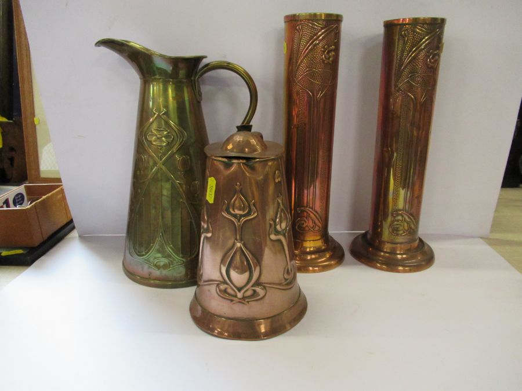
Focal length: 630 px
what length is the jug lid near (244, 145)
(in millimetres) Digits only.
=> 81
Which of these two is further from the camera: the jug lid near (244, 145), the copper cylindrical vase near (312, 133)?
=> copper cylindrical vase
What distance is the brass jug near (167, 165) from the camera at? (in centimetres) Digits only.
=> 74.2
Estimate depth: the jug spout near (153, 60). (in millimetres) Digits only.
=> 713
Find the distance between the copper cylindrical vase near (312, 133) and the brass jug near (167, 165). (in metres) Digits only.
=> 0.182
